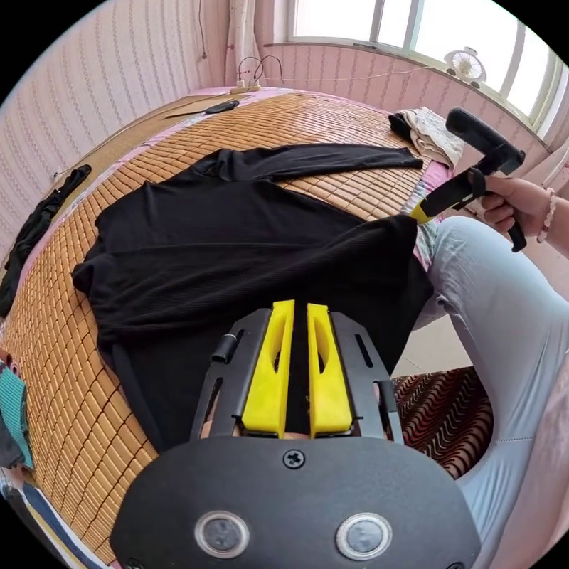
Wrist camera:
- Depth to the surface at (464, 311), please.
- Approximately 9.8 in.
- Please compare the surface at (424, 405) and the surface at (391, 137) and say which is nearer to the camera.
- The surface at (424, 405).
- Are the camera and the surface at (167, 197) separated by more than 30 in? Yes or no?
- No.
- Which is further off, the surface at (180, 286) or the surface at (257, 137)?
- The surface at (257, 137).
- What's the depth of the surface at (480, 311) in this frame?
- Approximately 8.5 in.
